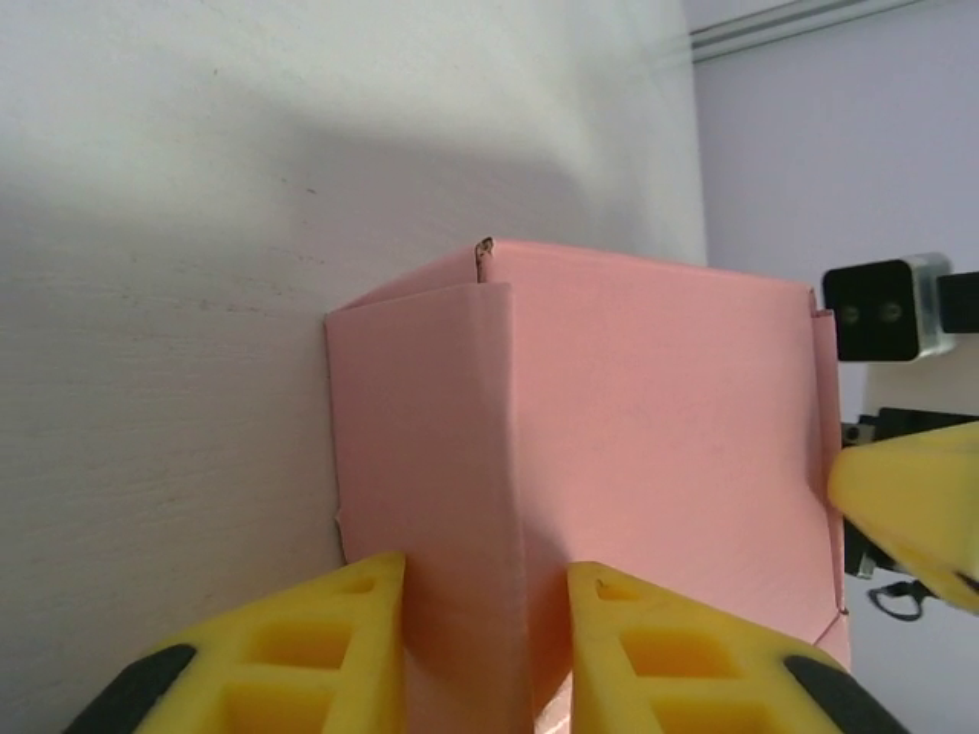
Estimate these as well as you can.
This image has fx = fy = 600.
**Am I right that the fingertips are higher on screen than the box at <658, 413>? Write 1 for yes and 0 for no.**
0

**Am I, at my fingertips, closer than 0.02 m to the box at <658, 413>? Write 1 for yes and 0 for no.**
0

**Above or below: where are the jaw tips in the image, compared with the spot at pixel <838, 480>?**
below

